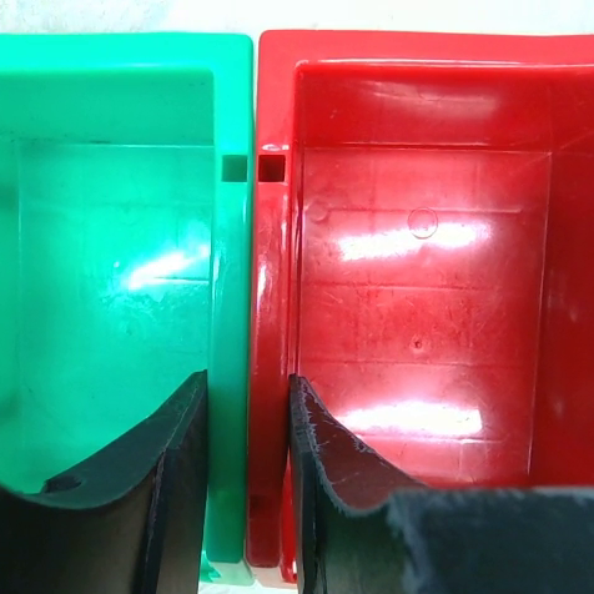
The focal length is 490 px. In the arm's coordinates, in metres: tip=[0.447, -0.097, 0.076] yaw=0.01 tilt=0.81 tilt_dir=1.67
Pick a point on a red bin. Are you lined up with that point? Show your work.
Red bin: pixel (461, 227)
Going straight down, the gripper lands at: (249, 383)
Gap right in the picture ≈ 0.078 m
Gap up in the picture ≈ 0.053 m
Picture right, in the arm's axes = (cos(yaw), sin(yaw)) = (cos(0.01), sin(0.01)) = (1.000, 0.010)
Picture up, in the arm's axes = (-sin(yaw), cos(yaw)) = (-0.010, 1.000)
Move = gap right × picture right + gap up × picture up = 0.078 × (1.000, 0.010) + 0.053 × (-0.010, 1.000) = (0.077, 0.054) m
Target = tip + move = (0.447, -0.097) + (0.077, 0.054) = (0.524, -0.043) m
Distance to move = √(0.077² + 0.054²) = 0.094 m
Lined up (within 0.02 m)? 0.094 ≥ 0.02, so no
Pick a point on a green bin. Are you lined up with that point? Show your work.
Green bin: pixel (61, 177)
Going straight down, the gripper lands at: (249, 383)
Gap right in the picture ≈ -0.086 m
Gap up in the picture ≈ 0.075 m
Picture right, in the arm's axes = (cos(yaw), sin(yaw)) = (cos(0.01), sin(0.01)) = (1.000, 0.010)
Picture up, in the arm's axes = (-sin(yaw), cos(yaw)) = (-0.010, 1.000)
Move = gap right × picture right + gap up × picture up = -0.086 × (1.000, 0.010) + 0.075 × (-0.010, 1.000) = (-0.087, 0.074) m
Target = tip + move = (0.447, -0.097) + (-0.087, 0.074) = (0.360, -0.023) m
Distance to move = √((-0.087)² + 0.074²) = 0.114 m
Lined up (within 0.02 m)? 0.114 ≥ 0.02, so no
